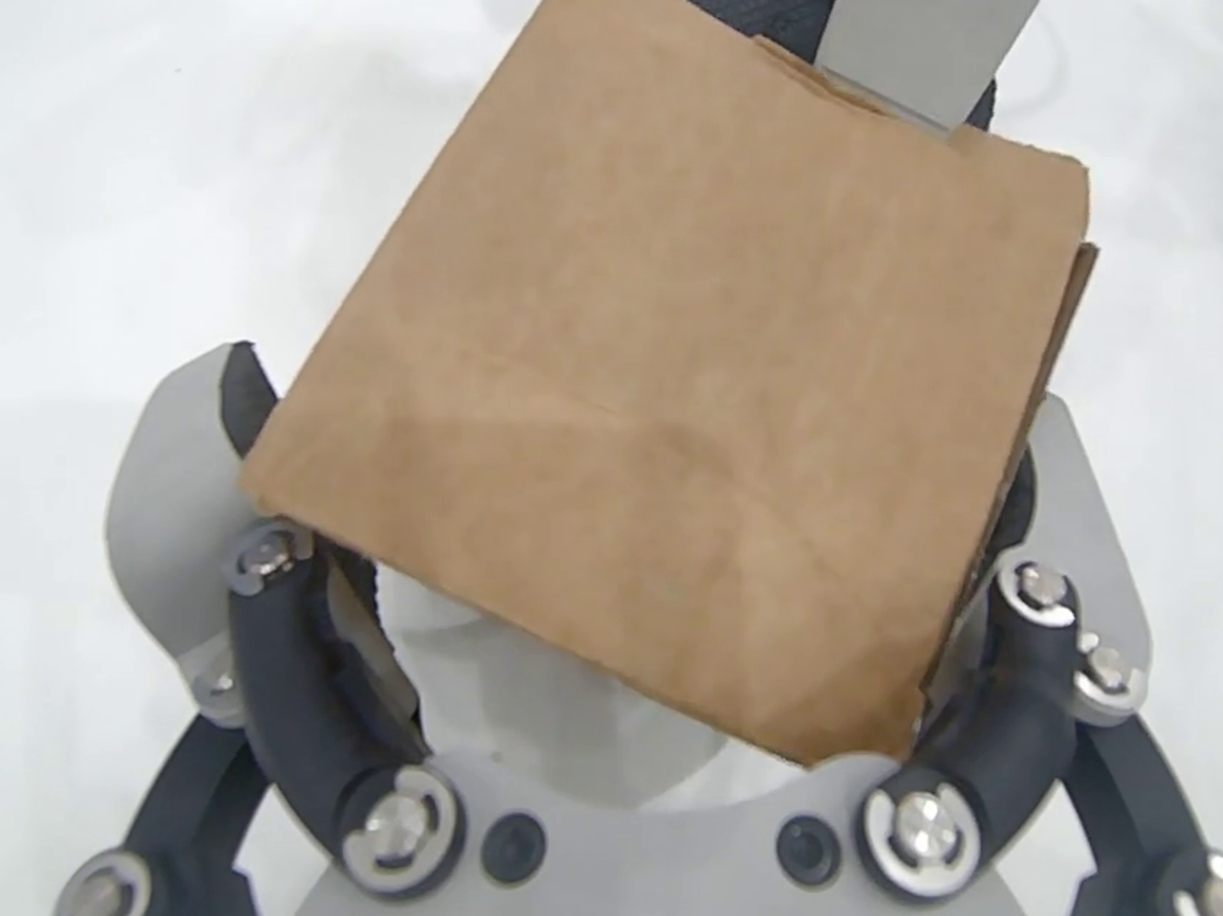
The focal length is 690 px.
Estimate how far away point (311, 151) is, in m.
0.17
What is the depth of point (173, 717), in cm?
12.6
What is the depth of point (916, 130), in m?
0.10
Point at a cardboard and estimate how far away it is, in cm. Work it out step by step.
Pixel: (689, 365)
Edges: (394, 225), (1001, 490)
Span in pixels = √((1001 − 394)² + (490 − 225)²) = 662 px
Real span ≈ 8.9 cm
Depth = focal length × real span / span in pixels = 690 × 8.9 / 662 = 9.3 cm
